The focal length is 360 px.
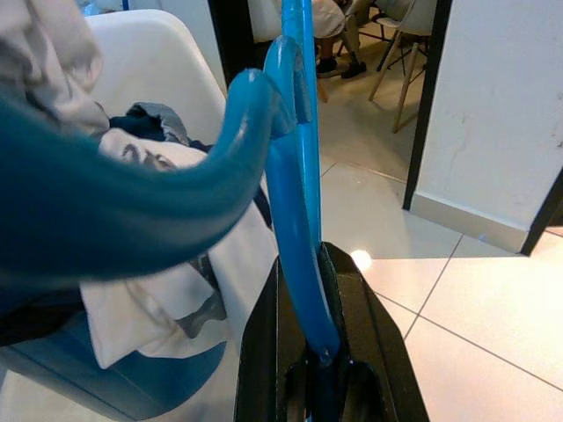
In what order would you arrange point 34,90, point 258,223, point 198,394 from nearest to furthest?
point 34,90, point 258,223, point 198,394

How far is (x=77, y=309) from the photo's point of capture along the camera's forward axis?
0.25m

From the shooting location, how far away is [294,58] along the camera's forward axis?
0.07 m

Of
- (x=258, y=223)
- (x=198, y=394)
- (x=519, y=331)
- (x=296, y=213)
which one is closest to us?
(x=296, y=213)

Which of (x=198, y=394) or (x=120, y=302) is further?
(x=198, y=394)

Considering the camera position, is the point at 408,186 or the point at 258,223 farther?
the point at 408,186

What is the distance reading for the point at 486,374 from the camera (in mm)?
799

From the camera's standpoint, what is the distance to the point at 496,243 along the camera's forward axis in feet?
3.32

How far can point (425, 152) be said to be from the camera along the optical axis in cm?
99.3

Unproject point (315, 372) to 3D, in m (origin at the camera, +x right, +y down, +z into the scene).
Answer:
(0.007, 0.033, 0.070)

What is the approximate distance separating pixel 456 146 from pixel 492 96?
14.9 cm

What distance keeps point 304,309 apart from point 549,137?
97.1cm

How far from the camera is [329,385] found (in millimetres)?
70

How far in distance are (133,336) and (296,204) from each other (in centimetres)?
24.0

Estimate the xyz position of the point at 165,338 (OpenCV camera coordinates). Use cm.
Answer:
(-9.0, 10.4, 27.9)

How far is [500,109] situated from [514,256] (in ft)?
1.38

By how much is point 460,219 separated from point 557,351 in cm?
38.4

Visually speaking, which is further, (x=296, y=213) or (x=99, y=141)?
(x=99, y=141)

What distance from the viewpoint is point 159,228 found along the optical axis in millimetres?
51

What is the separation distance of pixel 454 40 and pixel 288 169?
93.0cm

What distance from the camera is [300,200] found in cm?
6.2

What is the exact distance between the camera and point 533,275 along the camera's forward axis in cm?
94.4

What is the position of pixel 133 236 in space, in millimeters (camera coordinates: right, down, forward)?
(-21, 4, 50)
